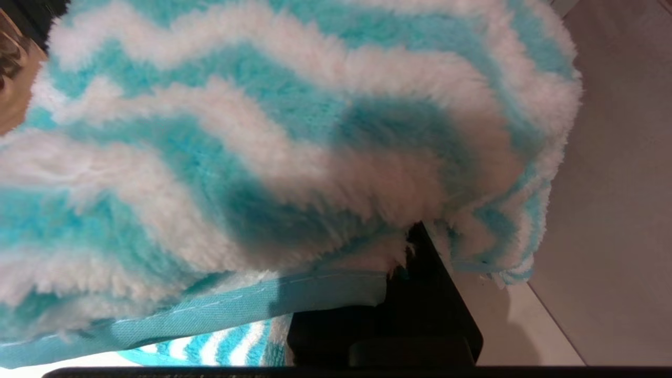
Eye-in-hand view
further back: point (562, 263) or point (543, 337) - point (543, 337)
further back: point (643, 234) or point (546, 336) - point (546, 336)
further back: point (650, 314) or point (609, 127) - point (650, 314)
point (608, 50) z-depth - 11.8 centimetres
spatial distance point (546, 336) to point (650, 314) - 7.6 centimetres
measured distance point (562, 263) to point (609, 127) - 9.3 centimetres
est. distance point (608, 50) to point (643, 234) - 7.9 centimetres
